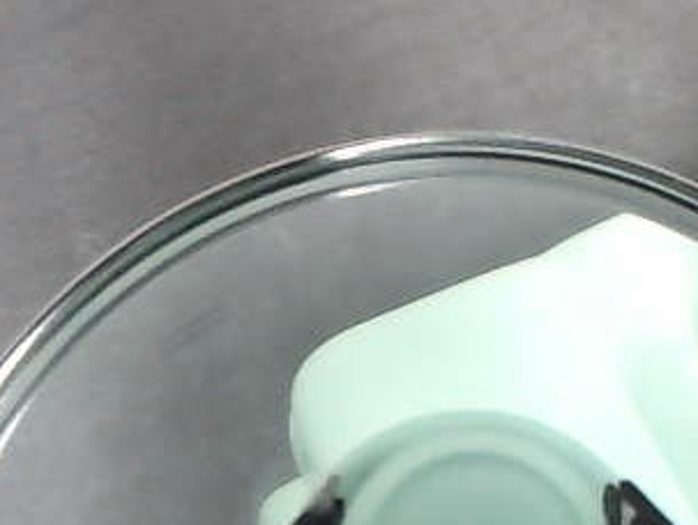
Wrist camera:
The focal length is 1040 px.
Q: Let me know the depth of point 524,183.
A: Roughly 177 millimeters.
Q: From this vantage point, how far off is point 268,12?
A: Roughly 514 millimeters.
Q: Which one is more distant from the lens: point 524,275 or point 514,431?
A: Point 524,275.
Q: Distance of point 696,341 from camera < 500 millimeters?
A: Yes.
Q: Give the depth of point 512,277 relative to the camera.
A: Roughly 355 millimeters.
